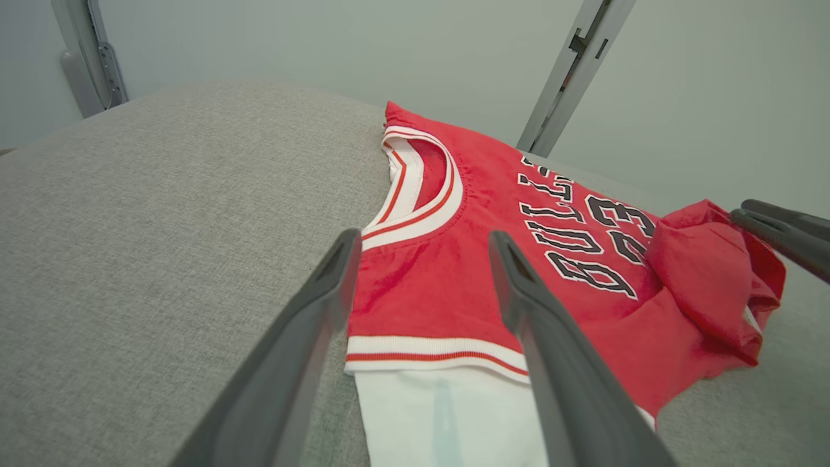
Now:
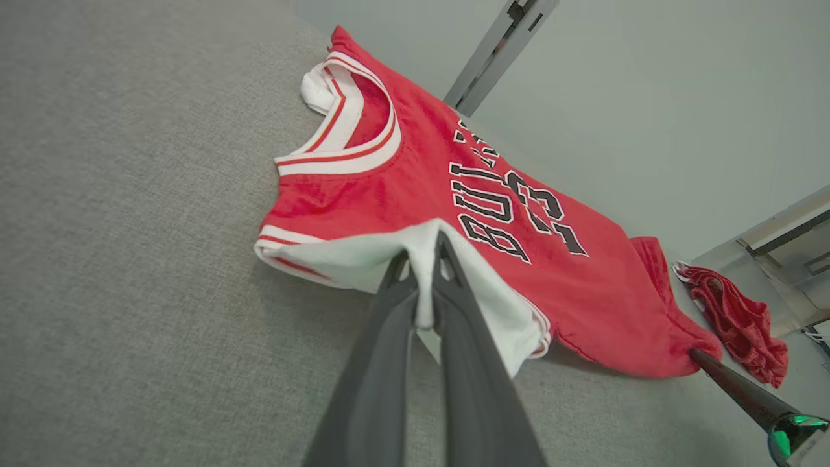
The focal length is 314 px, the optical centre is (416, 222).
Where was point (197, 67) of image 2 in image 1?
[304, 176]
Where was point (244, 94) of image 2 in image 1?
[346, 192]
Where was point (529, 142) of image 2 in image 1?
[620, 167]
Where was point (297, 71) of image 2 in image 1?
[386, 157]
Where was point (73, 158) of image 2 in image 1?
[218, 283]
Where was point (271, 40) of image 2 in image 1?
[358, 135]
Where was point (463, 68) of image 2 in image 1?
[531, 110]
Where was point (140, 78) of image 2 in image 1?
[261, 197]
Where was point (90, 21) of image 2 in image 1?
[217, 154]
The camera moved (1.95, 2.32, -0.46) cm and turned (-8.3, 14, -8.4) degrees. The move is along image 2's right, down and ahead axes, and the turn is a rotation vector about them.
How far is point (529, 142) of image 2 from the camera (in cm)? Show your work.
Match in image 1: (620, 167)
Lens distortion: small
Corrected for the turn = (620, 167) rotated by (8.3, -14, 8.4) degrees = (536, 151)
Parallax in y = 151 − 142 = 9 px, too small to triangulate
Estimated depth ≈ 77.9 cm
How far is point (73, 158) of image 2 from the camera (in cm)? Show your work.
Match in image 1: (218, 283)
Lens distortion: too large to triangulate
Estimated depth ≈ 14.5 cm
